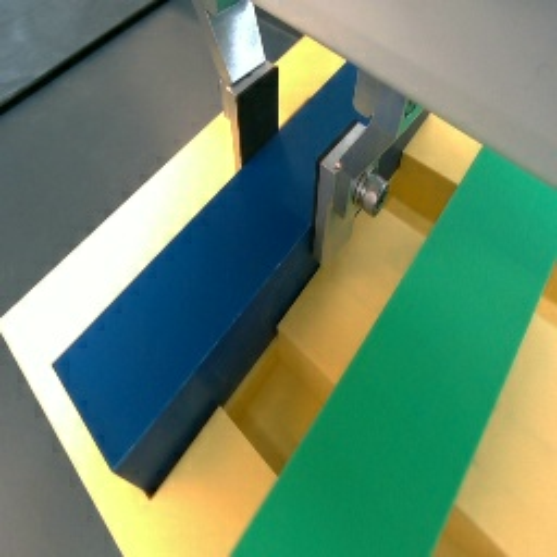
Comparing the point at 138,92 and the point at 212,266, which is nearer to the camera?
the point at 212,266

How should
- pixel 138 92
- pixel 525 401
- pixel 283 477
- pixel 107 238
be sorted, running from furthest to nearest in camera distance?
pixel 138 92 > pixel 107 238 > pixel 525 401 > pixel 283 477

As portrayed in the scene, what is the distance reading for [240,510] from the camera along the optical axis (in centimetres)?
11.2

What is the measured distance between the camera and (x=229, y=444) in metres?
0.12

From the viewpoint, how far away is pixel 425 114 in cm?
18.7

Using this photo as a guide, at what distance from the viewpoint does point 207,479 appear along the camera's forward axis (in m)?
0.12

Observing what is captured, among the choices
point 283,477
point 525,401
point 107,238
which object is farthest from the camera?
point 107,238

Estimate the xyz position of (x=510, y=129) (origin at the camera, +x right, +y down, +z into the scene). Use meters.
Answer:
(0.040, -0.019, 0.057)

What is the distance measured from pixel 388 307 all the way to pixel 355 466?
0.128 feet

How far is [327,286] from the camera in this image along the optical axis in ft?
0.48

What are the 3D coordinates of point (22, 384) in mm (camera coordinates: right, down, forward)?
(-144, 46, 194)

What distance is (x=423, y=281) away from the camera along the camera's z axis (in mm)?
113

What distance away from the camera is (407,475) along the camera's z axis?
87mm

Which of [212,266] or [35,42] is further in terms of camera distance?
[35,42]

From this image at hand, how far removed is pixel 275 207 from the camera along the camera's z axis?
14.6 centimetres

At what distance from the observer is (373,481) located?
87 mm

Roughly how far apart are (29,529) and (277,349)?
13.7cm

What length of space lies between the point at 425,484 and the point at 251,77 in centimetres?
12.7

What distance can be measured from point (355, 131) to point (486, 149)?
58mm

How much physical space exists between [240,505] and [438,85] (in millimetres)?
106

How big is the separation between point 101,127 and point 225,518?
10.81 inches

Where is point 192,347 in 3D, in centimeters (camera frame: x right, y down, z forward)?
(-2.8, 1.8, 12.0)

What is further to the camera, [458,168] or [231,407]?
[458,168]
